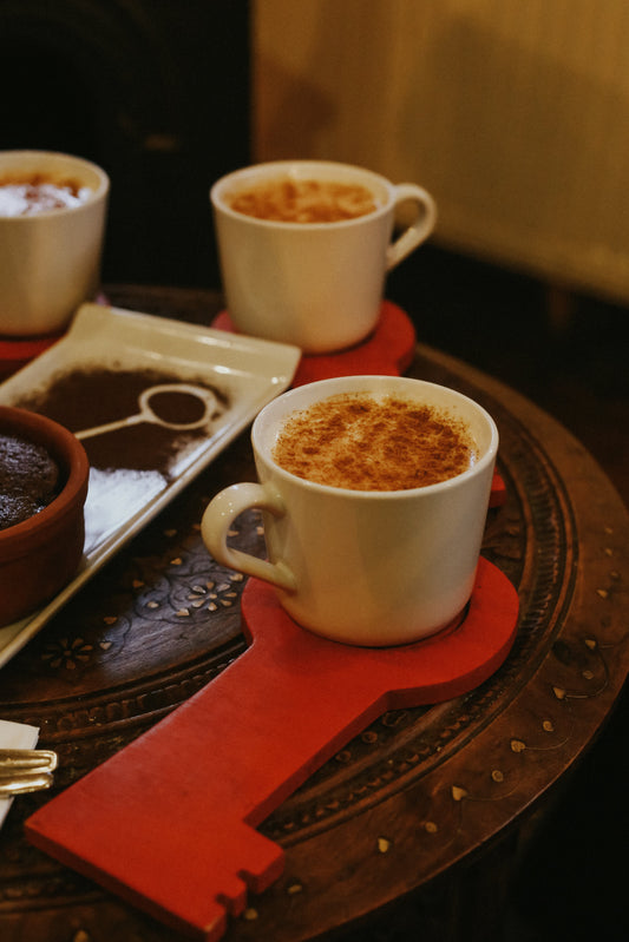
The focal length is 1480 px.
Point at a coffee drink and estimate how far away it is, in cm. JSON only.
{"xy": [374, 443], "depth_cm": 60.1}
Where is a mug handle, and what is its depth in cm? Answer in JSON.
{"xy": [223, 525], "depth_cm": 56.1}
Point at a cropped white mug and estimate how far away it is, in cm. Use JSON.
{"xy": [364, 529], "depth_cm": 55.1}
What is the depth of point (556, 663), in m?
0.59
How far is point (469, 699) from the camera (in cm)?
57.8
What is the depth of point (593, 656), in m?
0.60
